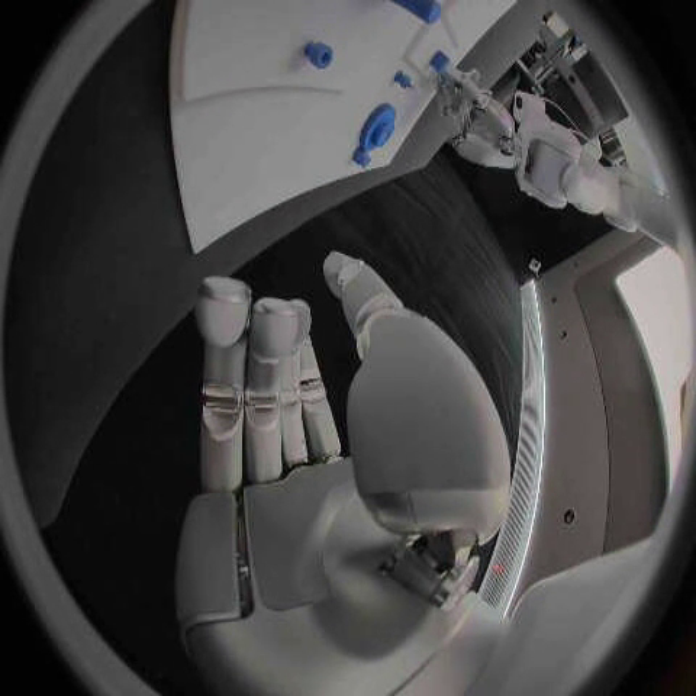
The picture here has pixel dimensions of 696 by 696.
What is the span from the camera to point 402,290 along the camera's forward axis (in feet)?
3.028

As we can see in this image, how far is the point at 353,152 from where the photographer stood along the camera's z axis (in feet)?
0.710

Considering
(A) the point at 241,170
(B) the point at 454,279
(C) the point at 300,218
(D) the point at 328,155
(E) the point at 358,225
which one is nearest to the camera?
(A) the point at 241,170

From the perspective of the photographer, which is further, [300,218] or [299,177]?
[300,218]

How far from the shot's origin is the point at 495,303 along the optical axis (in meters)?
1.531

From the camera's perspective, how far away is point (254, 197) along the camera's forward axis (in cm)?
15.4

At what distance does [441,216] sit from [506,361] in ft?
3.970

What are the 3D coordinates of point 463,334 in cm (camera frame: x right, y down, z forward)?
(78.0, -7.4, 112.2)

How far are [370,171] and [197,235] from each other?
1.095 feet

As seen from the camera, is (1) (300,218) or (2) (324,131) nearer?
(2) (324,131)

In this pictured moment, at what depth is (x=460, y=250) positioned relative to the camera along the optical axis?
1361 millimetres

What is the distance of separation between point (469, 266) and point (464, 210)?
0.734m

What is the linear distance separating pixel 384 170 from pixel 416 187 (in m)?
1.205

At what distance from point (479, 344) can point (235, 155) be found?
1539mm

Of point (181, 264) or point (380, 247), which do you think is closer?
point (181, 264)

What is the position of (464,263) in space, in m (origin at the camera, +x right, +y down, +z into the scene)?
(0.988, -0.553, 1.344)

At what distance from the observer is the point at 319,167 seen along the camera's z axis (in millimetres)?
194

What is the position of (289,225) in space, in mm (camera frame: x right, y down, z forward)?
(-78, -145, 259)

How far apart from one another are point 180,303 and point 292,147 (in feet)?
0.574

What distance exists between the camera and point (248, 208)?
0.519 feet

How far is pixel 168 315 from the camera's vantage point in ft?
0.534

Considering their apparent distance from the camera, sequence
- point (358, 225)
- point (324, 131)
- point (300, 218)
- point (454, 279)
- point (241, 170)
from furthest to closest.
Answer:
1. point (454, 279)
2. point (358, 225)
3. point (300, 218)
4. point (324, 131)
5. point (241, 170)

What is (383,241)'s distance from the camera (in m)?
0.935
